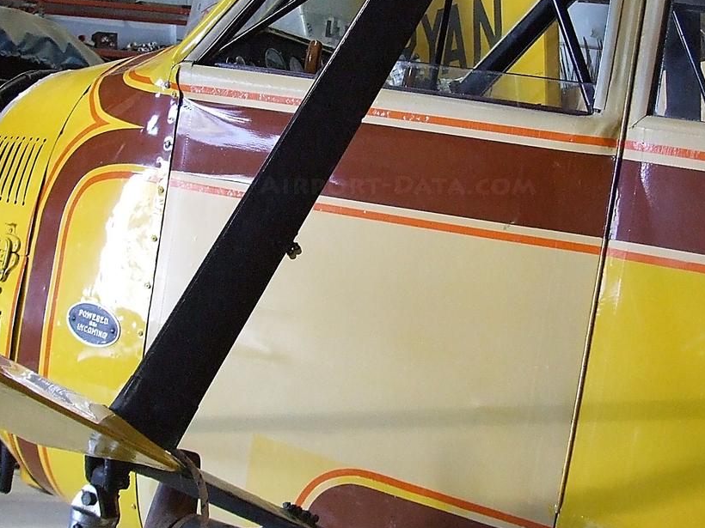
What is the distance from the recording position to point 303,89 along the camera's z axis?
2.56 m

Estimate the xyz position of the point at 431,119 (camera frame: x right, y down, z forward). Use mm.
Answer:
(169, -310, 2368)

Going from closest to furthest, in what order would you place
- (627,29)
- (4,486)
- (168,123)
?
(627,29) → (168,123) → (4,486)

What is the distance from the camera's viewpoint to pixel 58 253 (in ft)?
9.54

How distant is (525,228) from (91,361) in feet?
3.82

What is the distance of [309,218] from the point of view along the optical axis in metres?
2.52

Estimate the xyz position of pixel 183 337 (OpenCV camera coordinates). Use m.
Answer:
(-0.27, 0.12, 1.84)

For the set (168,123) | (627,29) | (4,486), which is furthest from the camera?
(4,486)

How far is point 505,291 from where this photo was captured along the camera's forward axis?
2.29 metres

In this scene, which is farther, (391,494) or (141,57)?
(141,57)

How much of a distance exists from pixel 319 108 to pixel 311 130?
0.04 metres

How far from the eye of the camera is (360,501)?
8.08 ft

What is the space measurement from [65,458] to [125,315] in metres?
0.51

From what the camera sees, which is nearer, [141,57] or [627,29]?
[627,29]

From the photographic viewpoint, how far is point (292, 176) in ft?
6.29

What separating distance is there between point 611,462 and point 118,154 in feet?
4.69

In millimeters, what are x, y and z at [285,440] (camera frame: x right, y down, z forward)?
(-150, 392, 2550)

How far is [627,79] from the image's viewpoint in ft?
7.23

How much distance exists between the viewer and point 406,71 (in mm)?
2483

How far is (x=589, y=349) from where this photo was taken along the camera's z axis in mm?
2213

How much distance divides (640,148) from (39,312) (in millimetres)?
1601

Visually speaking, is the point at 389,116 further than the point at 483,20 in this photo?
No

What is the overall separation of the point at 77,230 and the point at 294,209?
1130 millimetres
